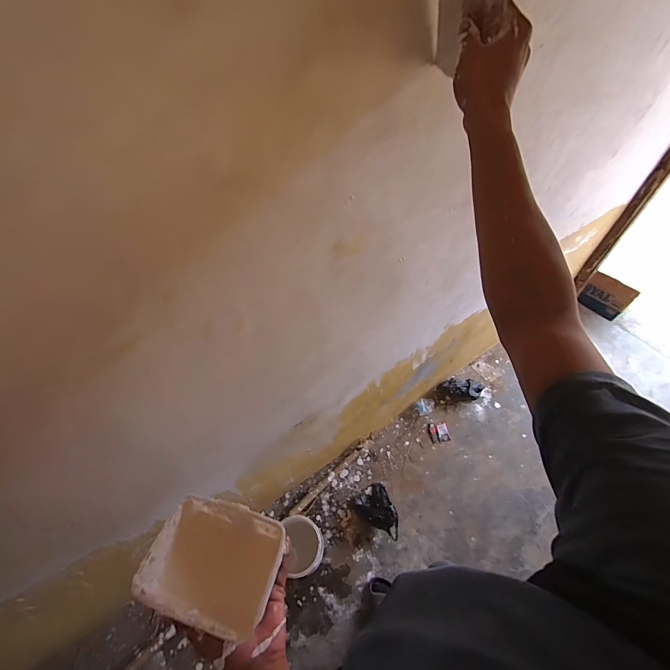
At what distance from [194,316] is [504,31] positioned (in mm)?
517

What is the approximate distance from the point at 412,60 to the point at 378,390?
3.133 ft

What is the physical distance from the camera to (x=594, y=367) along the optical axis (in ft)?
1.03

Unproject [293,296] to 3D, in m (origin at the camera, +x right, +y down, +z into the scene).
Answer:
(-0.078, -0.071, 0.603)

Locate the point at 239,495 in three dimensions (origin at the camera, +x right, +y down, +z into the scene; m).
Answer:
(-0.324, 0.545, 1.091)

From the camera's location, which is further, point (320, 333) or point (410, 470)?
point (410, 470)

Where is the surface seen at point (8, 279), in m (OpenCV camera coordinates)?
(-0.364, -0.061, 0.359)

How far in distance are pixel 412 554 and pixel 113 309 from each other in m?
1.36

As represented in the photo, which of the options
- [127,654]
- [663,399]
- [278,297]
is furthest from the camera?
[663,399]

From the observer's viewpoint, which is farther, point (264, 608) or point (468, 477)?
point (468, 477)

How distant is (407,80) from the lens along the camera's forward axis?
449 mm

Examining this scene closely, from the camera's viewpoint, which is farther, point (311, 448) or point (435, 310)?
point (311, 448)

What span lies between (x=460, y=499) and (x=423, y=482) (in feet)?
0.51

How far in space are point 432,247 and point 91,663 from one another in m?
1.72

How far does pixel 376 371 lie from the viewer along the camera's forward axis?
1.09m

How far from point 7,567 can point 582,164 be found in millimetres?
1752

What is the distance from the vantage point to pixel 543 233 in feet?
1.16

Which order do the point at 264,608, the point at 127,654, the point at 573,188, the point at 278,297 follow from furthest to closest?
the point at 127,654 → the point at 573,188 → the point at 278,297 → the point at 264,608

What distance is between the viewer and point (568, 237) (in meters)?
1.31

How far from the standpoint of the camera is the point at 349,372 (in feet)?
3.15

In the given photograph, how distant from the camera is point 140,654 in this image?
1.07 metres

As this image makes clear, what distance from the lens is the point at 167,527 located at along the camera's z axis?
44.2 cm

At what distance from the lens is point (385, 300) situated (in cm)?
81.4
